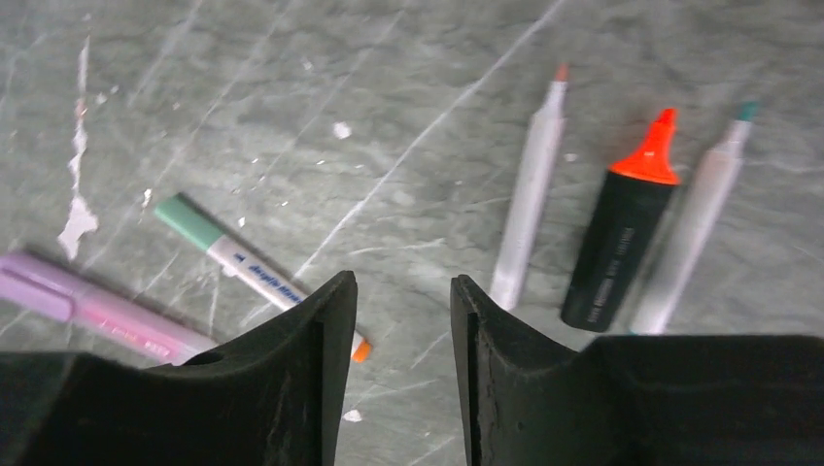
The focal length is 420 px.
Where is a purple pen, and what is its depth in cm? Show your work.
Location: (38, 285)
Edges: (96, 332), (111, 293)
Size in the image = √((111 − 96)² + (332 − 293)²) = 42 px
Physical size ≈ 2.1 cm
Depth = focal length × physical size ÷ size in the image = 420 × 2.1 ÷ 42 = 21.0 cm
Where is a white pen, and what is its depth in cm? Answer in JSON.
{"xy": [244, 266], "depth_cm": 20.1}
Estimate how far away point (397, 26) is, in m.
0.165
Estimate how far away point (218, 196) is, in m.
0.200
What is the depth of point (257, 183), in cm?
19.5
